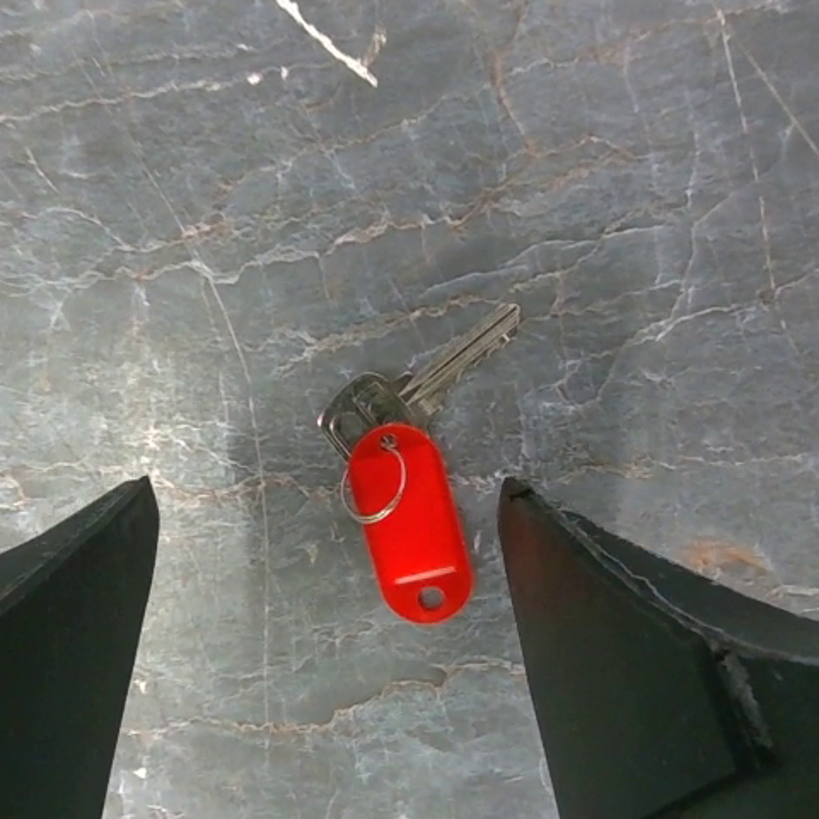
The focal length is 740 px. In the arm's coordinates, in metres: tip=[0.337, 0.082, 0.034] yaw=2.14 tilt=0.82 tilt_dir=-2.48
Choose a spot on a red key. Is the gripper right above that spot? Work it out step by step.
Red key: at (405, 511)
Going straight down, the gripper lands at: (339, 474)
Gap right in the image ~ 0.016 m
Gap up in the image ~ -0.007 m
Image right, in the arm's axes = (cos(yaw), sin(yaw)) = (cos(2.14), sin(2.14)) = (-0.539, 0.842)
Image up, in the arm's axes = (-sin(yaw), cos(yaw)) = (-0.842, -0.539)
Move = gap right * image right + gap up * image up = 0.016 * (-0.539, 0.842) + (-0.007) * (-0.842, -0.539) = (-0.003, 0.017) m
New position = tip + move = (0.337, 0.082) + (-0.003, 0.017) = (0.334, 0.099) m
Length of the move = sqrt((-0.003)**2 + 0.017**2) = 0.017 m
Lined up (within 0.02 m)? 0.017 < 0.02, so yes
